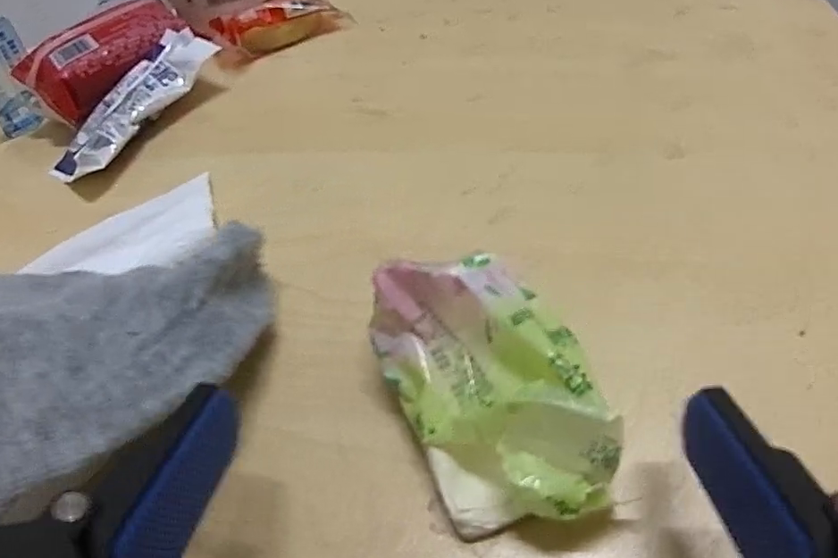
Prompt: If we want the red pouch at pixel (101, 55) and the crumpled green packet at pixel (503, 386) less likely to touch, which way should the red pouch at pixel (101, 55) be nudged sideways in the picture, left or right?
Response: left

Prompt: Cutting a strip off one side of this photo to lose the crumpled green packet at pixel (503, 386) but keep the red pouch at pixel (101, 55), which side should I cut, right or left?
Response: right

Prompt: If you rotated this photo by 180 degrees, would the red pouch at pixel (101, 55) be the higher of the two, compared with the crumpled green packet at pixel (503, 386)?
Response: no

